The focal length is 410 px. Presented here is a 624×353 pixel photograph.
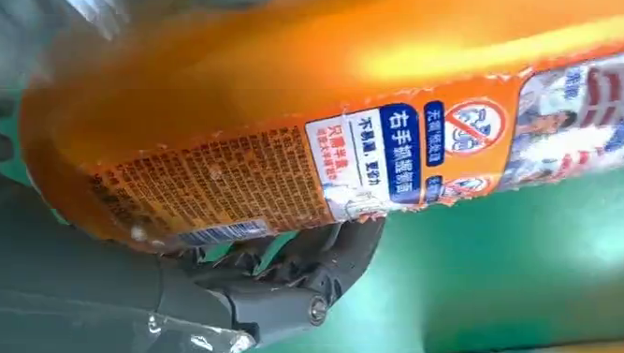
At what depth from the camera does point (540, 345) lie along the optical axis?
0.298 metres

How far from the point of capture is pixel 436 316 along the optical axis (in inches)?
11.07

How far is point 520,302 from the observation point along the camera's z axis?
25.8cm

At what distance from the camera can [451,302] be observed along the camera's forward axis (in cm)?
26.5

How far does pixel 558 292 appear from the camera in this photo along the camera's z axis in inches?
9.69

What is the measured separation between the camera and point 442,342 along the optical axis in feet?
1.010

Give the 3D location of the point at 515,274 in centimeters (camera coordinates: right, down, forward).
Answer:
(11.5, 5.6, 23.5)

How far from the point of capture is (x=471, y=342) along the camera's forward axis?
12.01 inches

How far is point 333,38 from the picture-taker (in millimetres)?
83

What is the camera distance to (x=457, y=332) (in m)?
0.295
